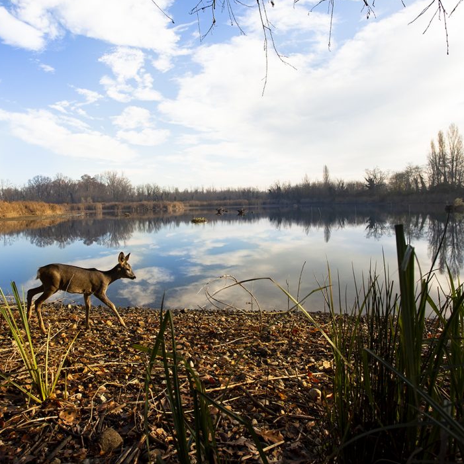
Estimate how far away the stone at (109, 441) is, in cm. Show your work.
Edge pixels: (109, 427), (109, 452)
Real size: about 16.5 cm
Size in the image = 452 - 427 = 25 px
Focal length: about 320 px
Distance = focal length * real size / size in the image = 320 * 16.5 / 25 = 211.2 cm
